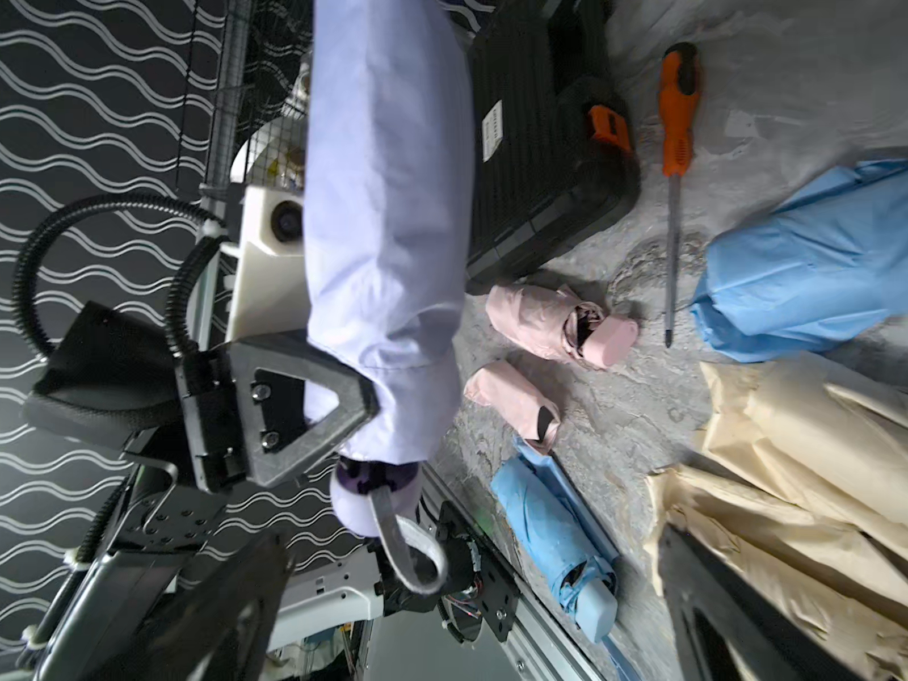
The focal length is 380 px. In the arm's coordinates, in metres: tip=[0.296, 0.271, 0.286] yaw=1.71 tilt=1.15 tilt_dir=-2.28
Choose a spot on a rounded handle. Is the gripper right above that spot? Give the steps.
Rounded handle: pixel (367, 500)
Spot straight below the gripper: (829, 497)
Error right in the image ≈ -0.081 m
Error up in the image ≈ 0.004 m
Image right, in the arm's axes = (cos(yaw), sin(yaw)) = (cos(1.71), sin(1.71)) = (-0.139, 0.990)
Image up, in the arm's axes = (-sin(yaw), cos(yaw)) = (-0.990, -0.139)
Move = error right × image right + error up × image up = -0.081 × (-0.139, 0.990) + 0.004 × (-0.990, -0.139) = (0.007, -0.081) m
Goal = tip + move = (0.296, 0.271) + (0.007, -0.081) = (0.303, 0.190) m
Distance to move = √(0.007² + (-0.081)²) = 0.081 m
Lined up (within 0.02 m)? 0.081 ≥ 0.02, so no
